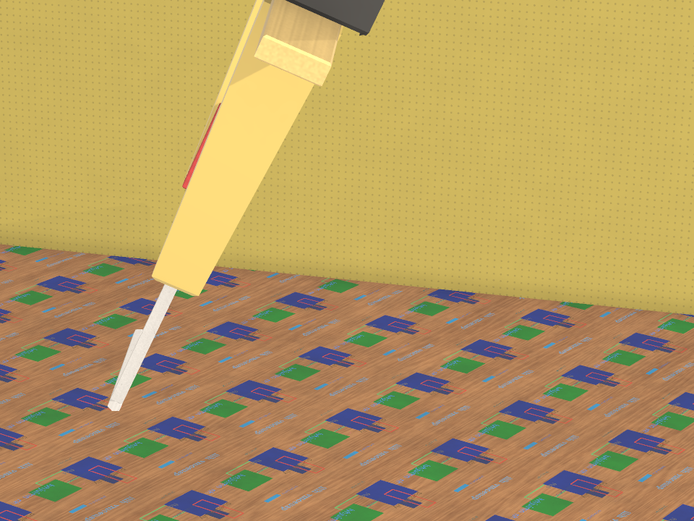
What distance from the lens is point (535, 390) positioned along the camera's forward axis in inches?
139.59

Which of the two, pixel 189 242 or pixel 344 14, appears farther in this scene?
pixel 189 242

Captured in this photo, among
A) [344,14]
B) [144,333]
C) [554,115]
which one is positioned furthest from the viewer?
[554,115]

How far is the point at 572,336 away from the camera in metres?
3.779

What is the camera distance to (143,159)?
13.302 feet

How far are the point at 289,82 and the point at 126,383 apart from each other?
111 millimetres

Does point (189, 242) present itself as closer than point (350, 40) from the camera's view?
Yes

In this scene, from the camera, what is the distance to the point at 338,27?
0.490 m

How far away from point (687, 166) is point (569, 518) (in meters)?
0.913

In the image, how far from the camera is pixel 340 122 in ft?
12.928

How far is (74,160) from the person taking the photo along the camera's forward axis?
4.088 metres

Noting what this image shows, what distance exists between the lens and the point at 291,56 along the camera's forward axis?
0.474 metres

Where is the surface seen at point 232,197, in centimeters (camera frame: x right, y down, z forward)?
(-2.7, -1.5, 53.1)

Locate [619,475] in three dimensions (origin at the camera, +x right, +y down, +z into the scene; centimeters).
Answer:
(38.9, 30.6, 324.2)

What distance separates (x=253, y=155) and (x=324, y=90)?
3.417 m

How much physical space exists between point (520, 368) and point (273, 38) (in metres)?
3.181

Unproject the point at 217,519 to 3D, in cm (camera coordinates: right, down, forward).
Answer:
(-17.5, 35.0, 307.6)

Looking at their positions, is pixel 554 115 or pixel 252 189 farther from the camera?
pixel 554 115

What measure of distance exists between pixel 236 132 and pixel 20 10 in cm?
357.2

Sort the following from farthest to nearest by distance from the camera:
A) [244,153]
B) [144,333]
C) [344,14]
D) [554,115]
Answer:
[554,115]
[144,333]
[244,153]
[344,14]

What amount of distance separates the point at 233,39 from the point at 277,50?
3.490 metres

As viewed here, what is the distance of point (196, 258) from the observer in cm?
54.2

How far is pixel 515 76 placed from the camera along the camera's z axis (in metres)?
3.838
